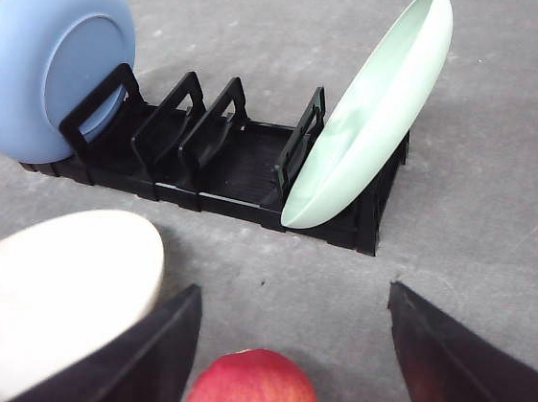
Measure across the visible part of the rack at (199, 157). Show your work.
Physical size ~ 12.9 cm
Edge pixels: (201, 210), (234, 78)
Size in the image = sqrt((234 - 201)**2 + (210 - 78)**2) = 136 px
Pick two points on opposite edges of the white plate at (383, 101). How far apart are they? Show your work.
Physical size ~ 16.8 cm
Edge pixels: (298, 228), (449, 2)
Size in the image = sqrt((449 - 298)**2 + (228 - 2)**2) = 272 px
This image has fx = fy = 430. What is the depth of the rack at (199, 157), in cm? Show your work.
Depth = focal length * physical size / size in the image = 430 * 12.9 / 136 = 40.8 cm
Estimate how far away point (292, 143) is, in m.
0.346
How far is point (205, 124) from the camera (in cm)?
38.3
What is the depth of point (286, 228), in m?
0.378
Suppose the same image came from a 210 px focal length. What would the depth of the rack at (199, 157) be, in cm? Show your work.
Depth = focal length * physical size / size in the image = 210 * 12.9 / 136 = 19.9 cm
